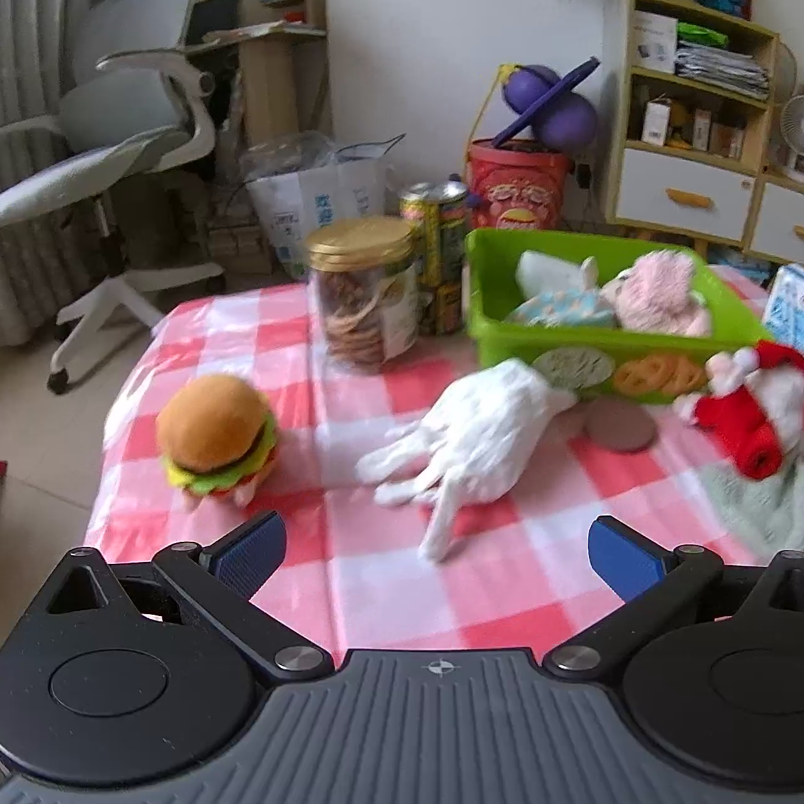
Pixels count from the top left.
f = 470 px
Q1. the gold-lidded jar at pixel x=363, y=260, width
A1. 7.6 centimetres

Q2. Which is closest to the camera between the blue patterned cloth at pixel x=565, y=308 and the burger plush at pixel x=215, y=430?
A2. the burger plush

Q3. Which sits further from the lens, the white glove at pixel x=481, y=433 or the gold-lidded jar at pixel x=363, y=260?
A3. the gold-lidded jar

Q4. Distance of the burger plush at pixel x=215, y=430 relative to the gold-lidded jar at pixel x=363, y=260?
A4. 15.7 centimetres

